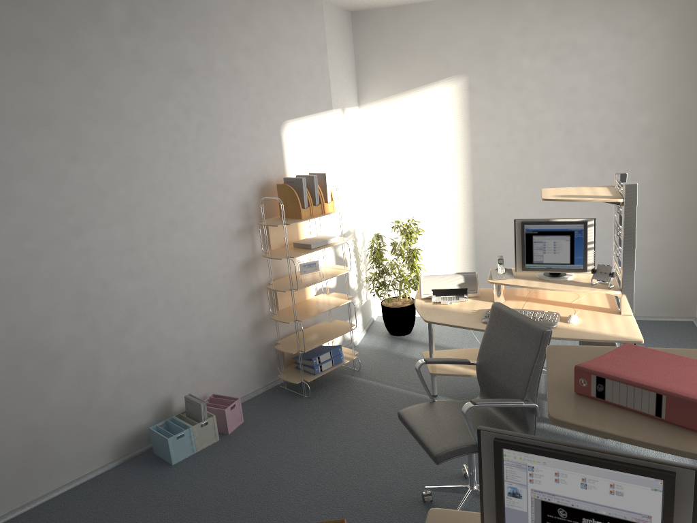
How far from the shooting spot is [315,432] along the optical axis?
13.8 feet

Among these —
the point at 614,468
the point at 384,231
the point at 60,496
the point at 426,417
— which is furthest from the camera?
the point at 384,231

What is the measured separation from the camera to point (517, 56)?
531cm

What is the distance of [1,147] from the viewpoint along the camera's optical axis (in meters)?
3.33

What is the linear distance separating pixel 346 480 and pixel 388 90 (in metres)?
3.62

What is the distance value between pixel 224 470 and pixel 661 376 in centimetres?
310

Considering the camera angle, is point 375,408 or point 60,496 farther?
point 375,408

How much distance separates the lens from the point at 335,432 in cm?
416

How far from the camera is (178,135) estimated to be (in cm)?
410

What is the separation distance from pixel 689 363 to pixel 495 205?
4394 millimetres

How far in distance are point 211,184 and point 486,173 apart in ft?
8.70

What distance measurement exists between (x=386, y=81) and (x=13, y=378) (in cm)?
397

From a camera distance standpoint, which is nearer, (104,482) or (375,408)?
(104,482)

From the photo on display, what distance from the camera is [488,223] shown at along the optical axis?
227 inches

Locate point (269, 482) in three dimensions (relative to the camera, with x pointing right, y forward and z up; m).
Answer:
(-0.48, 3.68, -1.35)

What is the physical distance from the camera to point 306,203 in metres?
4.53

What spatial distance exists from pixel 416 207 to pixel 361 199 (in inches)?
21.6

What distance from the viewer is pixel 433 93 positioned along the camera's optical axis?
5.60 m

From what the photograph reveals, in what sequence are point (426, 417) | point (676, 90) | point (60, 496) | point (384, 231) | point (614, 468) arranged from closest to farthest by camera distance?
point (614, 468) < point (426, 417) < point (60, 496) < point (676, 90) < point (384, 231)

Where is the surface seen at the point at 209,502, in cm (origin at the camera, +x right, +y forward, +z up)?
(-81, 354, -141)

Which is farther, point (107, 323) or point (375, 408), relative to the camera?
point (375, 408)

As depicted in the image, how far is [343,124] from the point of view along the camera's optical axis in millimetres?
5376

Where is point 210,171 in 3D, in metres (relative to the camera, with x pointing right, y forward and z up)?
(-0.98, 4.31, 0.64)
